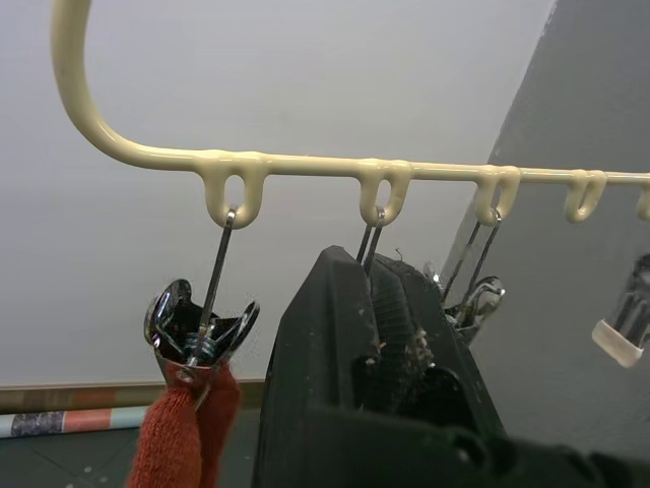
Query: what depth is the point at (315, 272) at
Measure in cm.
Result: Approx. 8.4 cm.
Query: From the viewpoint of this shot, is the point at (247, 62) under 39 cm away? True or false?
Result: False.
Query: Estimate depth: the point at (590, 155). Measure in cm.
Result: Approx. 69.1 cm.
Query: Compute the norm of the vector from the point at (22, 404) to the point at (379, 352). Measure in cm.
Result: Approx. 101.1 cm.
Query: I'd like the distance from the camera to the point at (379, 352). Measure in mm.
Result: Approx. 69 mm.
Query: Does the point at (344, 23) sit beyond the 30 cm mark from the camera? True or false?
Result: True.
